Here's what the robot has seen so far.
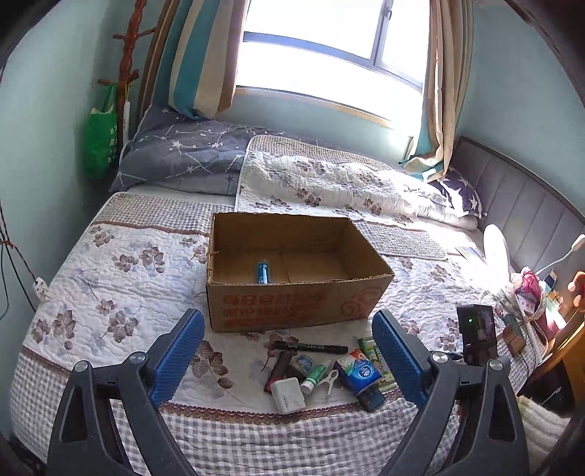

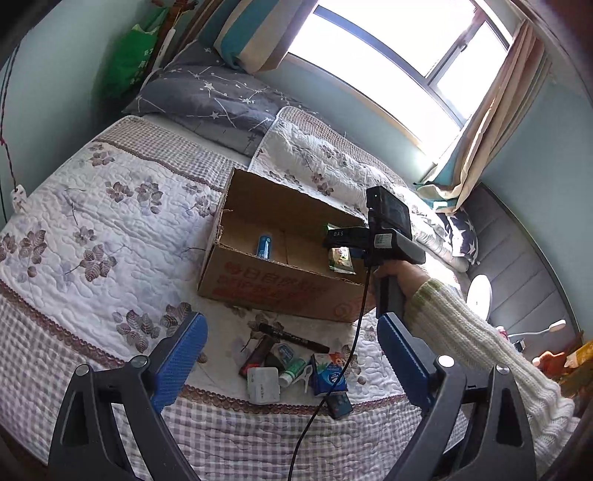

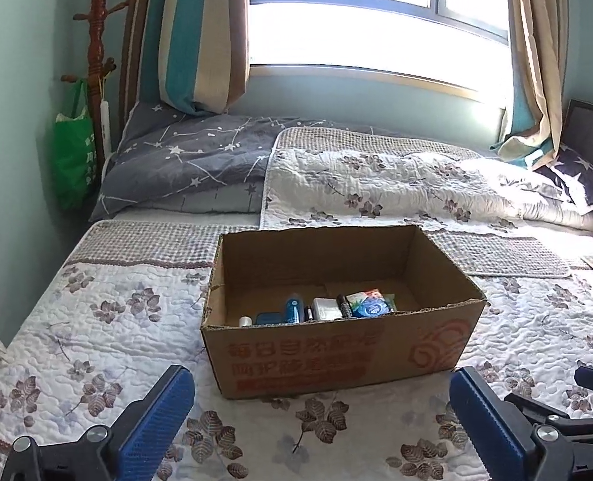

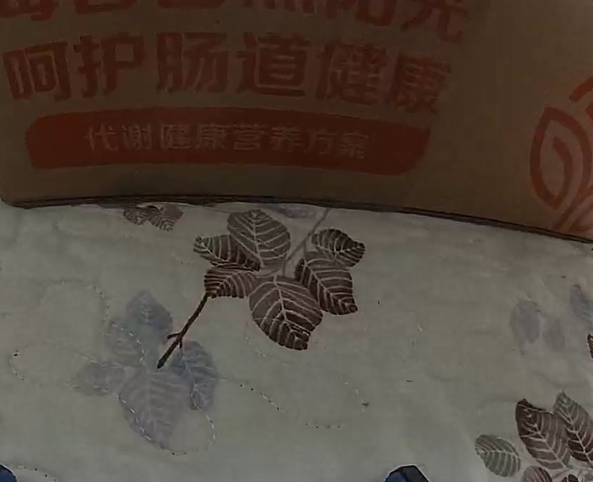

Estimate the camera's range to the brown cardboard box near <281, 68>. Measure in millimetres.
In this image, the depth of the brown cardboard box near <281, 68> is roughly 144 mm.
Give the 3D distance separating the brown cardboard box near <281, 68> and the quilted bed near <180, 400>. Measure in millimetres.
distance from the brown cardboard box near <281, 68> to the quilted bed near <180, 400> is roughly 111 mm
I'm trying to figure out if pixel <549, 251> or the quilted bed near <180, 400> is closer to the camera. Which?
Comparing pixel <549, 251> with the quilted bed near <180, 400>, the nearer to the camera is the quilted bed near <180, 400>.
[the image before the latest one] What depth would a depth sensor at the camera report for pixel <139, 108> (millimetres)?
The estimated depth of pixel <139, 108> from the camera is 988 mm.
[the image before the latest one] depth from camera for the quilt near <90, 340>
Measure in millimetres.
The distance from the camera to the quilt near <90, 340> comes out to 392 mm.
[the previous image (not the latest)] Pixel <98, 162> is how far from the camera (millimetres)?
Looking through the camera, pixel <98, 162> is about 1003 mm away.
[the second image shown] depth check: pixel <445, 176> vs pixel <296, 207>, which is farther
Of pixel <445, 176> and pixel <296, 207>, the one farther from the camera is pixel <445, 176>.
